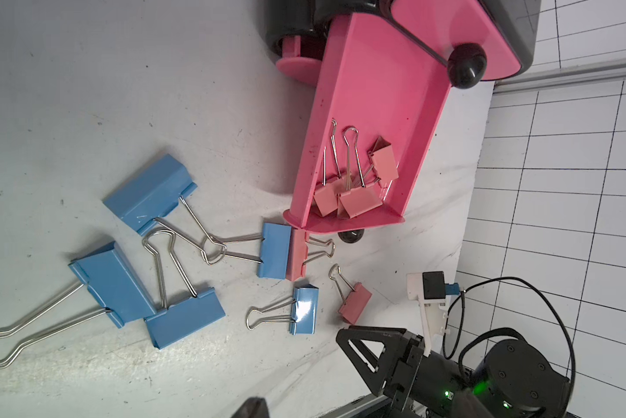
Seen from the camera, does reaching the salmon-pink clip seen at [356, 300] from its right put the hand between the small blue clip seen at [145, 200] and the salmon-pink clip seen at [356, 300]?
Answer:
no
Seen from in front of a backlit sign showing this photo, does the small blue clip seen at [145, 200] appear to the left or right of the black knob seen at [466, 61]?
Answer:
left
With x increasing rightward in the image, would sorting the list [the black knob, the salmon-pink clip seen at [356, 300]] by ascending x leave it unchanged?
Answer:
no
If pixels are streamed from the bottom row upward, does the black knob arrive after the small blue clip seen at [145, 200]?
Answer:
yes
